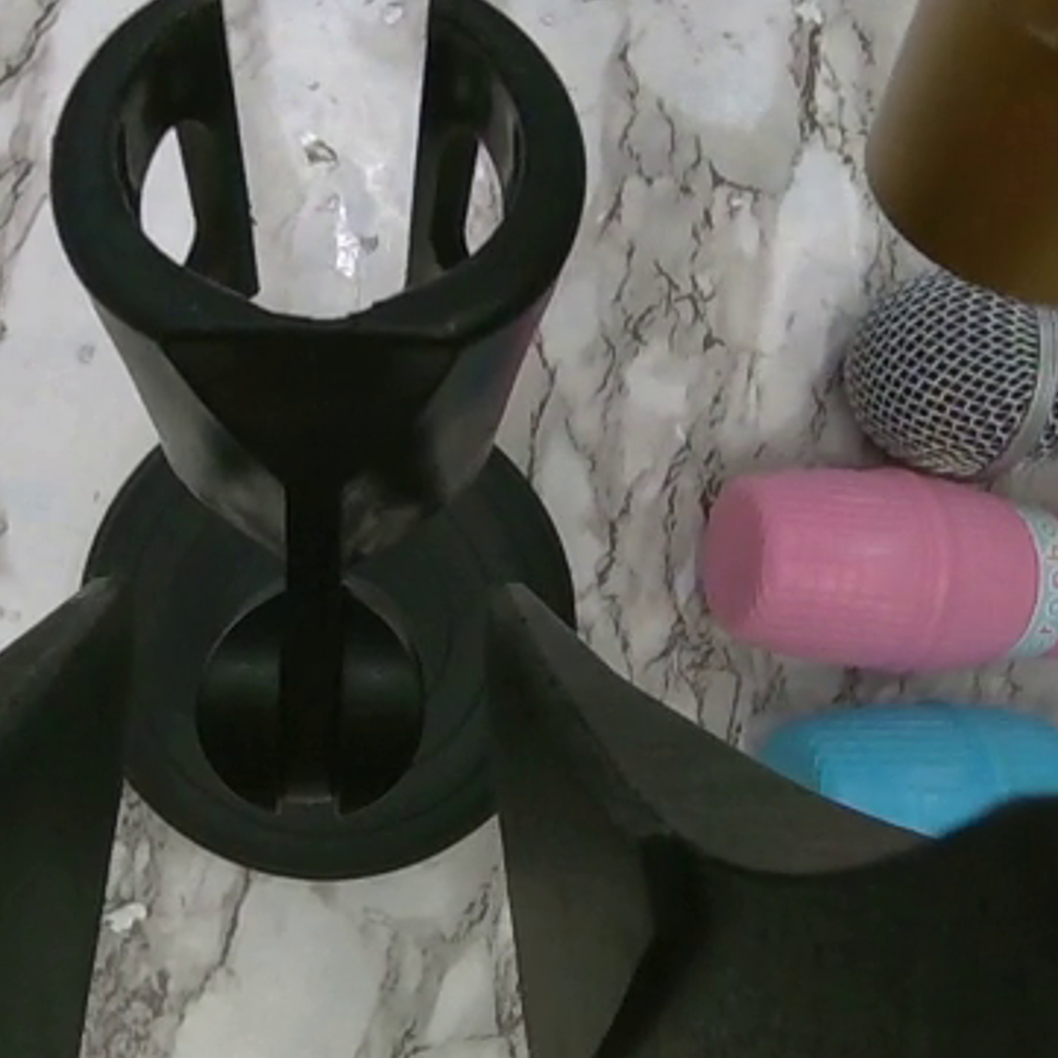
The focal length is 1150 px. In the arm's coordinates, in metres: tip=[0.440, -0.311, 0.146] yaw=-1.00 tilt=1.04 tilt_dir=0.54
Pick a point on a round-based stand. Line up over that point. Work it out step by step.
Round-based stand: at (206, 581)
Going straight down, the gripper lands at: (309, 611)
Gap right in the image ≈ -0.023 m
Gap up in the image ≈ 0.011 m
Image right, in the arm's axes = (cos(yaw), sin(yaw)) = (cos(-1.00), sin(-1.00)) = (0.540, -0.841)
Image up, in the arm's axes = (-sin(yaw), cos(yaw)) = (0.841, 0.540)
Move = gap right × image right + gap up × image up = -0.023 × (0.540, -0.841) + 0.011 × (0.841, 0.540) = (-0.003, 0.025) m
Goal = tip + move = (0.440, -0.311) + (-0.003, 0.025) = (0.437, -0.286) m
Distance to move = √((-0.003)² + 0.025²) = 0.025 m
Already lined up (within 0.02 m)? 0.025 ≥ 0.02, so no
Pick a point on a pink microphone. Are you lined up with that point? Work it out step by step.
Pink microphone: at (895, 570)
Going straight down, the gripper lands at: (309, 611)
Gap right in the image ≈ 0.121 m
Gap up in the image ≈ 0.011 m
Image right, in the arm's axes = (cos(yaw), sin(yaw)) = (cos(-1.00), sin(-1.00)) = (0.540, -0.841)
Image up, in the arm's axes = (-sin(yaw), cos(yaw)) = (0.841, 0.540)
Move = gap right × image right + gap up × image up = 0.121 × (0.540, -0.841) + 0.011 × (0.841, 0.540) = (0.075, -0.096) m
Goal = tip + move = (0.440, -0.311) + (0.075, -0.096) = (0.515, -0.407) m
Distance to move = √(0.075² + (-0.096)²) = 0.122 m
Lined up (within 0.02 m)? 0.122 ≥ 0.02, so no
